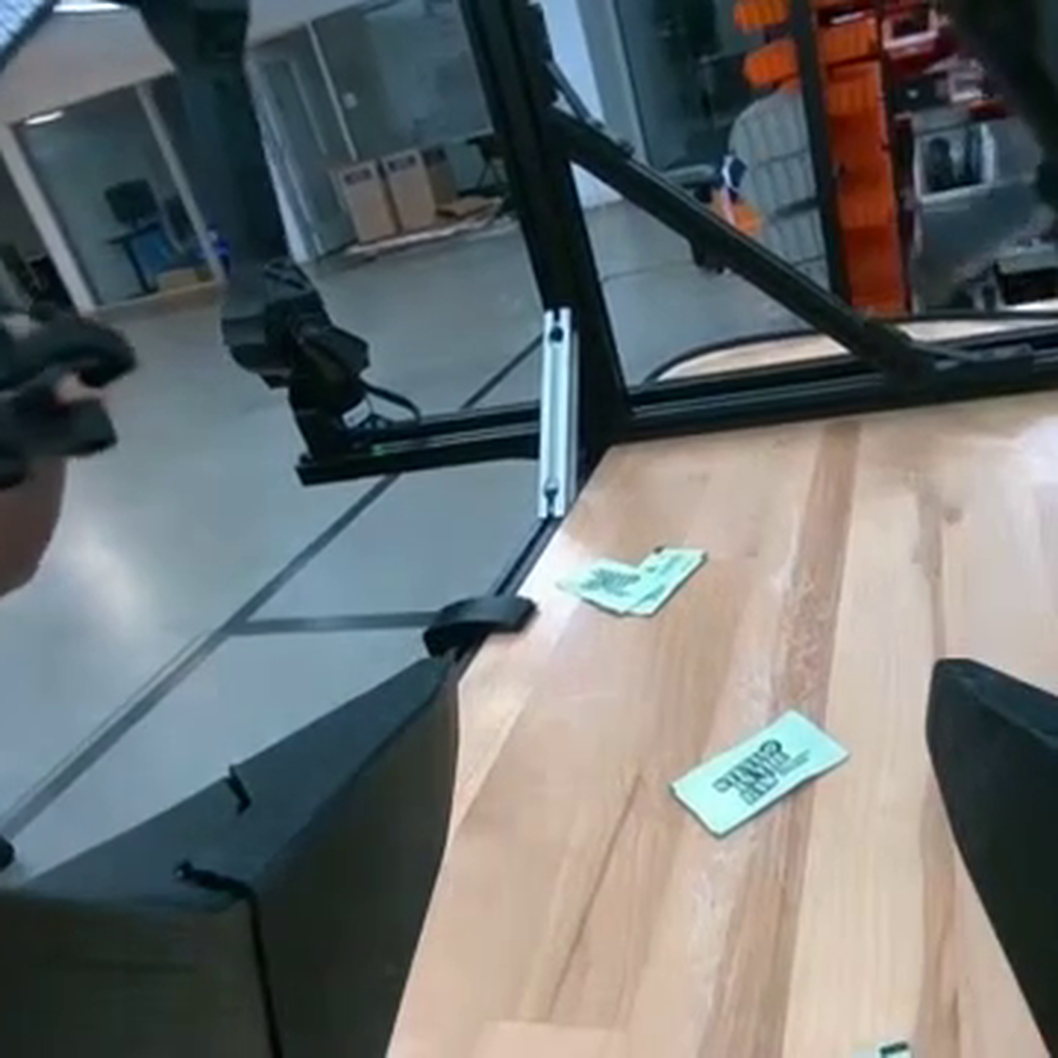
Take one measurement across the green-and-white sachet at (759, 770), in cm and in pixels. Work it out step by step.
Actual size ≈ 5.9 cm
Endpoints: (693, 812), (821, 732)
Size in the image = √((821 − 693)² + (812 − 732)²) = 151 px
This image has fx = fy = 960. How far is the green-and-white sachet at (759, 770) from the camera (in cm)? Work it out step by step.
Depth = focal length × actual size ÷ size in the image = 960 × 5.9 ÷ 151 = 37.5 cm
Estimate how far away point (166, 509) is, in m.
3.35
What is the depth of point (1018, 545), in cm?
45.1
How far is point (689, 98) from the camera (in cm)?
452.3
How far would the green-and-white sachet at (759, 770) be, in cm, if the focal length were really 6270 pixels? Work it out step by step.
Depth = focal length × actual size ÷ size in the image = 6270 × 5.9 ÷ 151 = 245.0 cm
